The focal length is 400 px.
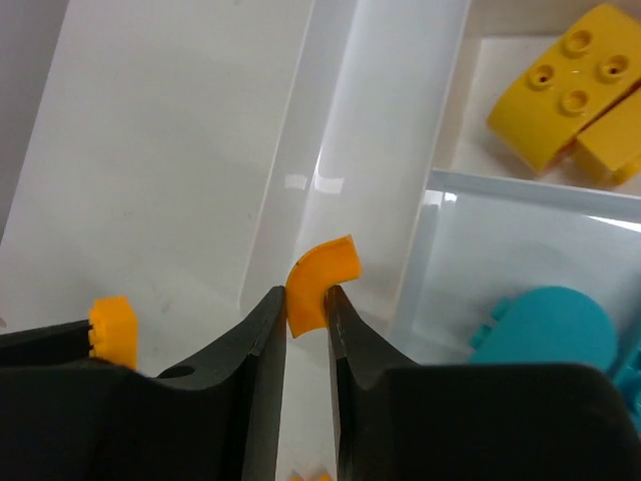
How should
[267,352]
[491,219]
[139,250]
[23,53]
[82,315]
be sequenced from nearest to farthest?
[267,352], [491,219], [139,250], [82,315], [23,53]

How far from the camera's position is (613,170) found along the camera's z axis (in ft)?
0.478

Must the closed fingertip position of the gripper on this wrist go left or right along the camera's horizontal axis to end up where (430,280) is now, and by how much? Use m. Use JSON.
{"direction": "right", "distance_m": 0.061}

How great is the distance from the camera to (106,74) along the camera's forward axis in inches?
14.49

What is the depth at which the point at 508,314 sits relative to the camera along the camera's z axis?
0.522 ft

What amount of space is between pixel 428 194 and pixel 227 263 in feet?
0.514

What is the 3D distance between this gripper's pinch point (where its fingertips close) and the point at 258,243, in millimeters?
77

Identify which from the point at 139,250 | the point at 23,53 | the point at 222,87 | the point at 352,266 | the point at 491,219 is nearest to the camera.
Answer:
the point at 352,266

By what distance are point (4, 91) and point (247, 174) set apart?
0.395 metres

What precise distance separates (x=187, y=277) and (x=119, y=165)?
132mm

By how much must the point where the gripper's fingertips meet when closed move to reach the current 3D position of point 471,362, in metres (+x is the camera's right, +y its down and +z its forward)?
(0.068, 0.031, 0.016)

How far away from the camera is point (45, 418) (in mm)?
31

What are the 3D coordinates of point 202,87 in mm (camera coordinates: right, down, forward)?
(-93, -120, 304)

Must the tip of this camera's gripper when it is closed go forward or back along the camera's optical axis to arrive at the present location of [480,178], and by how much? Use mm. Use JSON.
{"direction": "forward", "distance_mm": 23}

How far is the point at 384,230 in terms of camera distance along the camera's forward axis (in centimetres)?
22.3

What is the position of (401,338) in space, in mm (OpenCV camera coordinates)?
(40, 48, 199)

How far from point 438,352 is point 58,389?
0.194 meters

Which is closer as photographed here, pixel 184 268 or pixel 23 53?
pixel 184 268

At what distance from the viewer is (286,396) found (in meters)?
0.249

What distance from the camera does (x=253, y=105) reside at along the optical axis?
0.278 meters

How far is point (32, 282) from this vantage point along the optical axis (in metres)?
0.409

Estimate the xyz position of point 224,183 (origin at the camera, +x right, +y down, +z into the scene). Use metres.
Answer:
(-0.071, -0.043, 0.286)

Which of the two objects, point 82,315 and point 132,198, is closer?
point 132,198

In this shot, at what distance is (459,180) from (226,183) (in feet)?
0.549

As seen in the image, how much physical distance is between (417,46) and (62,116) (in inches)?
14.51

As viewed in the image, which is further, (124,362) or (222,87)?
(222,87)

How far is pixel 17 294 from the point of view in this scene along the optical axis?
0.422 meters
